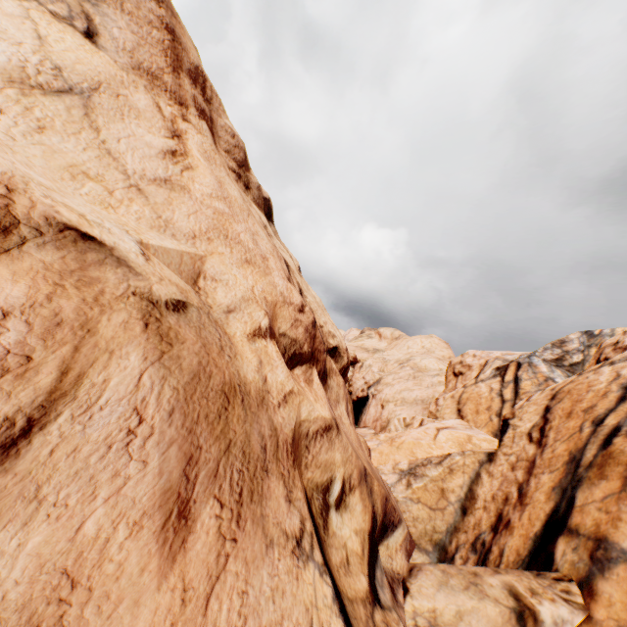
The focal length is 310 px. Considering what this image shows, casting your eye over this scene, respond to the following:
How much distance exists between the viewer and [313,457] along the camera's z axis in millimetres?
4598

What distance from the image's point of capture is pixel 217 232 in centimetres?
491

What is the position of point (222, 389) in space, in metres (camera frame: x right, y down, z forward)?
(-0.91, 0.76, 3.14)

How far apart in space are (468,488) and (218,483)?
16.2m

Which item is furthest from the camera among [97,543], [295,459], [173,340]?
[295,459]

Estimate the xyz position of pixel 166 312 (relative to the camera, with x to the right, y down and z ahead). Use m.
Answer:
(-1.34, -0.01, 2.85)

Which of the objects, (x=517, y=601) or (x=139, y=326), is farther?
(x=517, y=601)

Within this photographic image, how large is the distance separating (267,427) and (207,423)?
1021 mm

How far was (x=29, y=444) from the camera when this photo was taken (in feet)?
6.09

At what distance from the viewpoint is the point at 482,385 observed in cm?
2516

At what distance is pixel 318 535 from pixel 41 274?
4034 millimetres

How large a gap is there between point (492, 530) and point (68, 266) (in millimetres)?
15443

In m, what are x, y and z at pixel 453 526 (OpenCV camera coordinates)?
(6.39, 9.76, 14.36)

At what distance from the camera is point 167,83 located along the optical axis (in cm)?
589

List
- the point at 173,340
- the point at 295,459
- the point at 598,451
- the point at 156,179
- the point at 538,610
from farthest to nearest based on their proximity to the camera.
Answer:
the point at 598,451
the point at 538,610
the point at 156,179
the point at 295,459
the point at 173,340

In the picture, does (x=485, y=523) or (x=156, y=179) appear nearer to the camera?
(x=156, y=179)

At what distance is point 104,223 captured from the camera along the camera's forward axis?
116 inches

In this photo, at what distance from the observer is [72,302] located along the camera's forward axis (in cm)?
224

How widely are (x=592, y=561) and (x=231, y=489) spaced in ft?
29.1

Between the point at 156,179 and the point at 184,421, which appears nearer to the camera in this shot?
the point at 184,421

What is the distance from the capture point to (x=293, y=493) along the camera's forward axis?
360 cm

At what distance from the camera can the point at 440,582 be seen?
768cm

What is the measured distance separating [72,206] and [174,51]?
5.88 m
